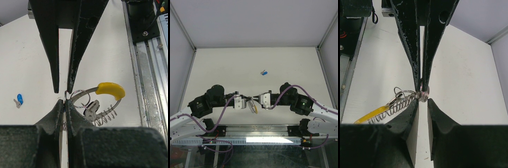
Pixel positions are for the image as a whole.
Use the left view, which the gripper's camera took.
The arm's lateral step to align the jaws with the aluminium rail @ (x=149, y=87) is 213mm right.
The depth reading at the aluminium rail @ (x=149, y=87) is 347mm.
